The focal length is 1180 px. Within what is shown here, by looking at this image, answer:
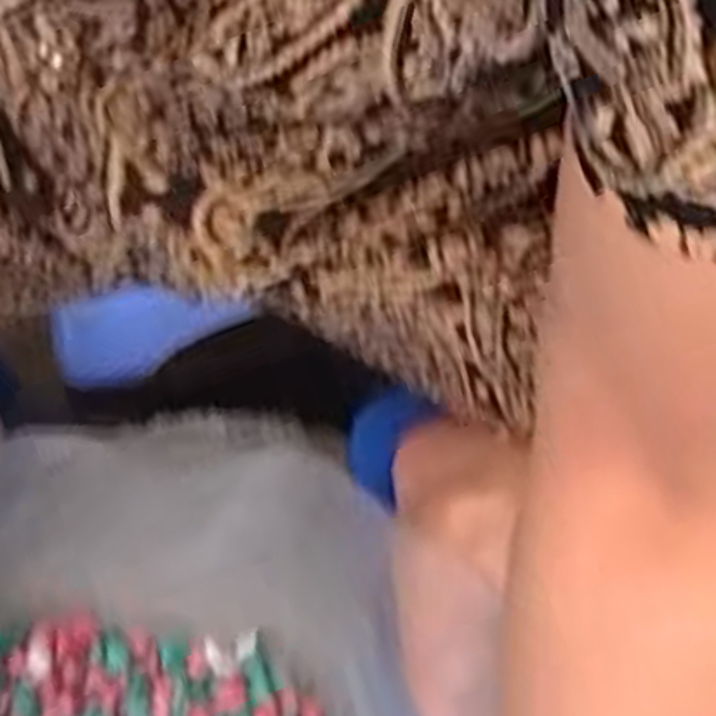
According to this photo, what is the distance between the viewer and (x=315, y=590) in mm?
547

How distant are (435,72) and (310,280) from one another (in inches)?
7.10

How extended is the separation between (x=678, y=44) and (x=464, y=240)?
201 mm

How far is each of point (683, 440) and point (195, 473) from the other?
34.2 cm

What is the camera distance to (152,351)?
60.3 cm

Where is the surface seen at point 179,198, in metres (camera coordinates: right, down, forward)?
(-0.061, -0.054, 0.404)

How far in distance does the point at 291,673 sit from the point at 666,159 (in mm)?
407

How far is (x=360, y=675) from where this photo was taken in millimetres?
534

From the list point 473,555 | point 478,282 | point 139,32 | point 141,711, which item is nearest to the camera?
point 139,32

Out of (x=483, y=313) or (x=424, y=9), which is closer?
(x=424, y=9)

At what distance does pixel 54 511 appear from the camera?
56.6 centimetres

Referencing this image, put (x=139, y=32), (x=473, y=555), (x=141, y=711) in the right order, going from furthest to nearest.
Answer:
1. (x=141, y=711)
2. (x=473, y=555)
3. (x=139, y=32)

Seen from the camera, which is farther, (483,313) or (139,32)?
(483,313)

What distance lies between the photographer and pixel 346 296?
0.429m

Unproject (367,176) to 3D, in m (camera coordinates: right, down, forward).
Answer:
(0.003, -0.061, 0.406)

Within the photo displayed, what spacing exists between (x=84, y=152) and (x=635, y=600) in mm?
233

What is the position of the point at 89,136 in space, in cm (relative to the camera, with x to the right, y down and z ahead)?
(-8.9, -7.3, 39.2)

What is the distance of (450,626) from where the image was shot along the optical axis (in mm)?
524

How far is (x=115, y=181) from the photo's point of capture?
405 mm

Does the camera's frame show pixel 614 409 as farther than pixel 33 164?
No

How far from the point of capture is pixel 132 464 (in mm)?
570

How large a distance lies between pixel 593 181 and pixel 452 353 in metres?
0.193

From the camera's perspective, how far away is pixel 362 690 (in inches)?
21.00
